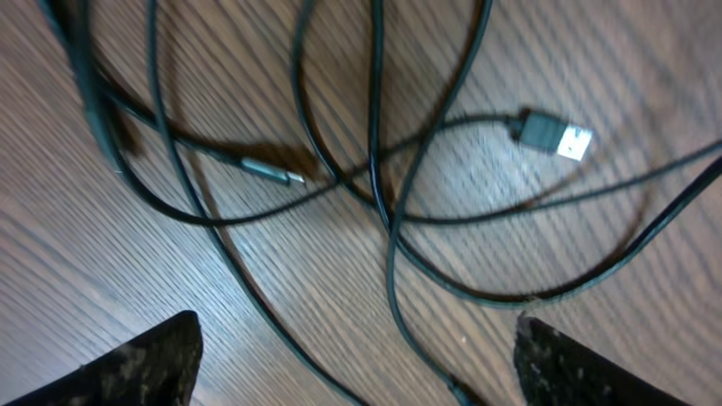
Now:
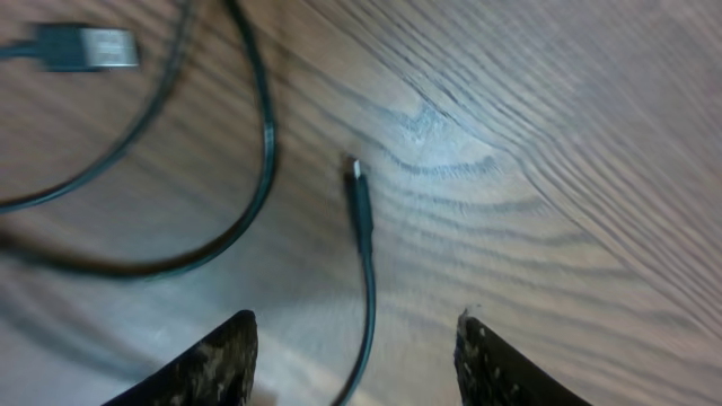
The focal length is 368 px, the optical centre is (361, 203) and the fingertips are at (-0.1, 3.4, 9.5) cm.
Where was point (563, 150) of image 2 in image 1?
out of view
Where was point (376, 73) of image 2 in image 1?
out of view
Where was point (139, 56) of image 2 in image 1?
[584, 153]
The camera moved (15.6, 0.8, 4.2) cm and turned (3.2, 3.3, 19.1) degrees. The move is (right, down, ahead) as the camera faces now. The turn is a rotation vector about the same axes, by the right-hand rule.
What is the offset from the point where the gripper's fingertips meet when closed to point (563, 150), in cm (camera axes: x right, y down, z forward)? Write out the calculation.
Same point in image 1: out of view, so can't triangulate
Estimated depth ≈ 15.9 cm
Right of the camera = (x - centre x) · depth / focal length = (563 - 361) · 15.9 / 368 = 8.7 cm
Down from the camera = (y - centre y) · depth / focal length = (150 - 203) · 15.9 / 368 = -2.3 cm
Offset = (right, down, depth) - fingertips = (8.7, -2.3, 15.9) - (-0.1, 3.4, 9.5) = (8.8, -5.7, 6.4) cm
Would closing now pinch that exact spot? no
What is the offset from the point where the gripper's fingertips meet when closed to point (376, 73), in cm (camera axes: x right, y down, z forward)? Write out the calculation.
Same point in image 1: out of view, so can't triangulate
Estimated depth ≈ 14.2 cm
Right of the camera = (x - centre x) · depth / focal length = (376 - 361) · 14.2 / 368 = 0.6 cm
Down from the camera = (y - centre y) · depth / focal length = (73 - 203) · 14.2 / 368 = -5.0 cm
Offset = (right, down, depth) - fingertips = (0.6, -5.0, 14.2) - (-0.1, 3.4, 9.5) = (0.7, -8.4, 4.7) cm
Would closing now pinch that exact spot? no
